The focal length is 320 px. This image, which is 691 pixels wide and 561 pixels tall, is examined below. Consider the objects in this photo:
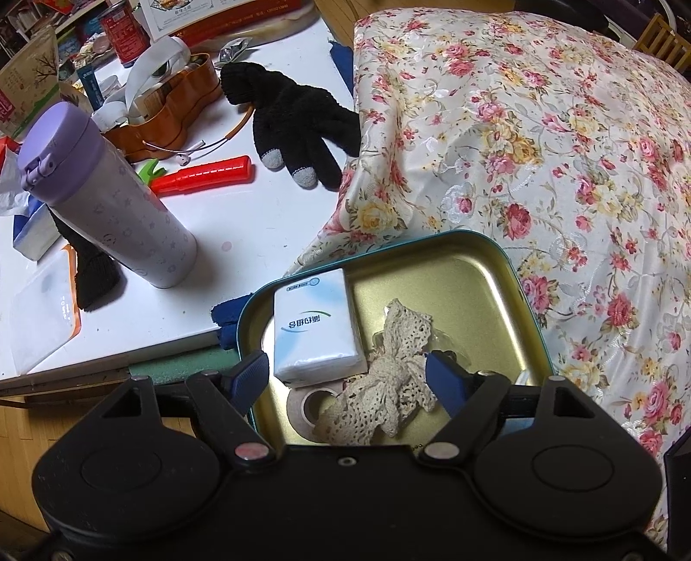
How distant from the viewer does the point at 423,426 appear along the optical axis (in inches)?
7.98

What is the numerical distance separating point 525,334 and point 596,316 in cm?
5.6

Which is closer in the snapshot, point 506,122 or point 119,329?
point 506,122

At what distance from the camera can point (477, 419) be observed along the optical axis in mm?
70

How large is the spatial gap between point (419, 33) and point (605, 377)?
36.8cm

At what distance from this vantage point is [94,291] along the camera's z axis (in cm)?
24.8

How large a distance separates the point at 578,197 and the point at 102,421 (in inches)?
10.95

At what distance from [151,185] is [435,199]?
285 millimetres

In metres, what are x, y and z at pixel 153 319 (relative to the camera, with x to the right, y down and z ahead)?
(-0.175, 0.035, 0.251)

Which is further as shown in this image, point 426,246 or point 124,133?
point 124,133

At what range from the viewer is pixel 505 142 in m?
0.208

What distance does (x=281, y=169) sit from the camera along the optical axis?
0.297 metres

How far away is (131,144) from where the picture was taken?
0.286 meters

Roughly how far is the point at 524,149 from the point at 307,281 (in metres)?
0.190

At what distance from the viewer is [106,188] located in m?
0.149

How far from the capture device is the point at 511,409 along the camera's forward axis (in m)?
0.081

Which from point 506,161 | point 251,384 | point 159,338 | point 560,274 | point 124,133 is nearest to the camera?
point 251,384

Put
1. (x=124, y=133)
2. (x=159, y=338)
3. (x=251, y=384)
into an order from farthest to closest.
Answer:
(x=124, y=133) → (x=159, y=338) → (x=251, y=384)

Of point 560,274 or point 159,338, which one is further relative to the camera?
point 159,338

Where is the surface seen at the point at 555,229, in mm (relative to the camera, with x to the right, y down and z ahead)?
(143, -36, 188)

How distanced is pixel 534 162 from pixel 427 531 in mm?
242

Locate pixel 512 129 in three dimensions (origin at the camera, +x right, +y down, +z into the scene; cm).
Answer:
(12.7, -11.8, 20.7)

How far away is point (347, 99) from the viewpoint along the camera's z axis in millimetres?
331
